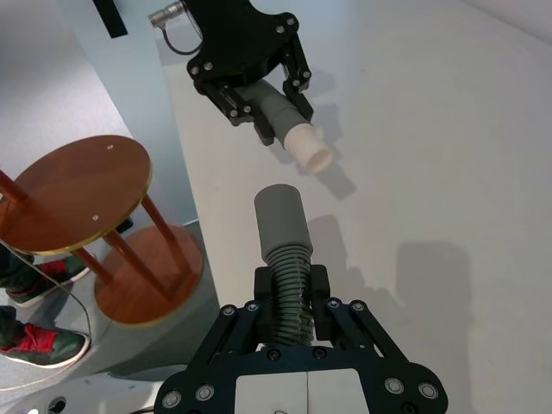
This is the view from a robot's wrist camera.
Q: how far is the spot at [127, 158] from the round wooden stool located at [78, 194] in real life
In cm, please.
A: 13.3 cm.
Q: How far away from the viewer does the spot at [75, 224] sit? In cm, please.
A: 70.5 cm.
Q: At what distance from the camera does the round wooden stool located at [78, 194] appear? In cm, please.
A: 75.3 cm.
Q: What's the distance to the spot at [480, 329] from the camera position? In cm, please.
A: 24.8 cm.
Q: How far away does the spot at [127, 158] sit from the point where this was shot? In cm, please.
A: 78.1 cm.
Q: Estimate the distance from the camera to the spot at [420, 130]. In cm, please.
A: 36.6 cm.
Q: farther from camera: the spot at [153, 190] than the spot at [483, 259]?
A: Yes.
